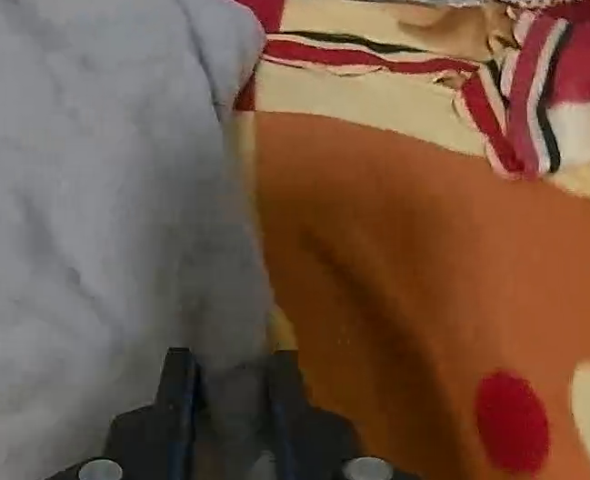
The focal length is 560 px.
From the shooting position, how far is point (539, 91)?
23.9cm

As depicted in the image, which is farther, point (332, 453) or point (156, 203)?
point (156, 203)

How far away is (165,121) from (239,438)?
0.087m

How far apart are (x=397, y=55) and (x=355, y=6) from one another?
37mm

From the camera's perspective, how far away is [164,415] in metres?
0.093

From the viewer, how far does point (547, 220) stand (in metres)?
0.215

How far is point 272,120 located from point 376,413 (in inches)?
5.07

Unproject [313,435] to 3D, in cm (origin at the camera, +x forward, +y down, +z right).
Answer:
(9.2, 3.3, 0.4)

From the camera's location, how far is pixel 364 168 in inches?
8.49

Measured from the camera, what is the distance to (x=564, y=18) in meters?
0.261

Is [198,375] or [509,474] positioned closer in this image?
[198,375]

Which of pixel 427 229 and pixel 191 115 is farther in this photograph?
pixel 427 229

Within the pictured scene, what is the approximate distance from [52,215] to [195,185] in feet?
0.125

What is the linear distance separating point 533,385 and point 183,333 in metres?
0.114

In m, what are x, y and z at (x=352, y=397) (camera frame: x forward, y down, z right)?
(0.152, 0.044, 0.017)

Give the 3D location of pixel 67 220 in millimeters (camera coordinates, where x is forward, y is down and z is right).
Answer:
(133, -5, -57)

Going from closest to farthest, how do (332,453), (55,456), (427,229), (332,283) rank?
(332,453)
(55,456)
(332,283)
(427,229)

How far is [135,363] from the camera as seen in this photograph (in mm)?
122

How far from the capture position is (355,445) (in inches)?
3.54

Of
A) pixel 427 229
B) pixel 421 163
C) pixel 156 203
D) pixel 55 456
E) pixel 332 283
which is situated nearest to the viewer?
pixel 55 456

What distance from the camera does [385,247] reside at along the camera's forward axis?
19.0cm

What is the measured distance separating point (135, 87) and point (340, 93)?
0.382 ft

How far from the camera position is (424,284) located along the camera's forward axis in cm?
18.3
